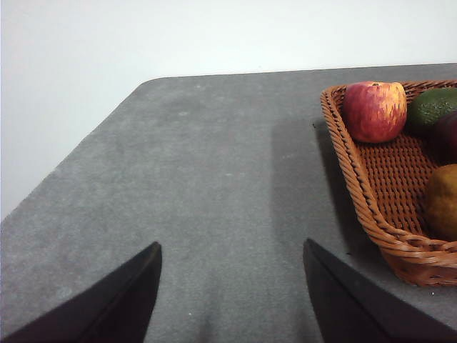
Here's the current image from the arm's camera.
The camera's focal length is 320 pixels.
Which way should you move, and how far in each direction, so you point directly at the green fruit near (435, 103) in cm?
Right 22.4 centimetres and up 1.6 centimetres
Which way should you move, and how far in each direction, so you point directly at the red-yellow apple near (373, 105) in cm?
Right 15.1 centimetres and up 1.5 centimetres
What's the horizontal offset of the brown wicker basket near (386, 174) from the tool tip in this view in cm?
Right 15.6 centimetres
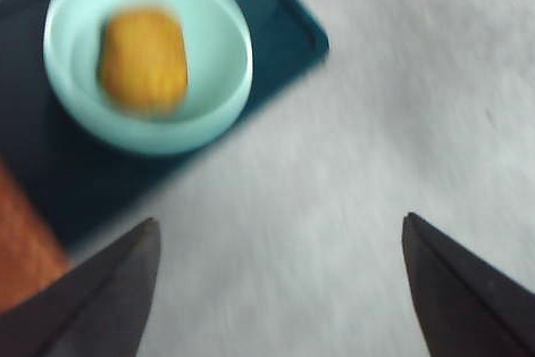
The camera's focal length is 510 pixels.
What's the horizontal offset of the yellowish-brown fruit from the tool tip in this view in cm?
Left 8.9 centimetres
